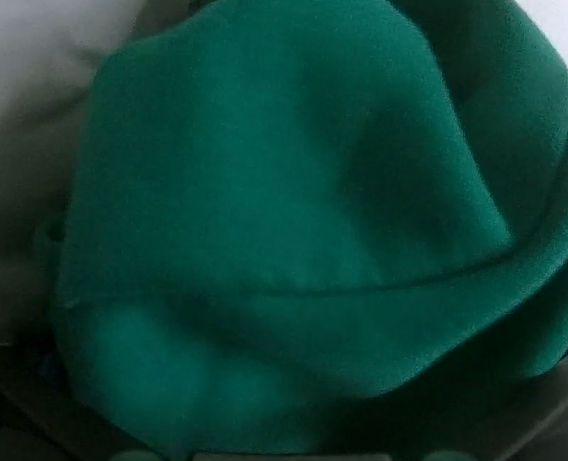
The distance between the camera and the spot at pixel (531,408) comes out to 74 mm.
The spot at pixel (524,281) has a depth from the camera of 74 mm.
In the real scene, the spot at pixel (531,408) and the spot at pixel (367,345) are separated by 29 mm, point to point.
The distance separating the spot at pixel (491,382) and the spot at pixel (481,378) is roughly 2 mm.
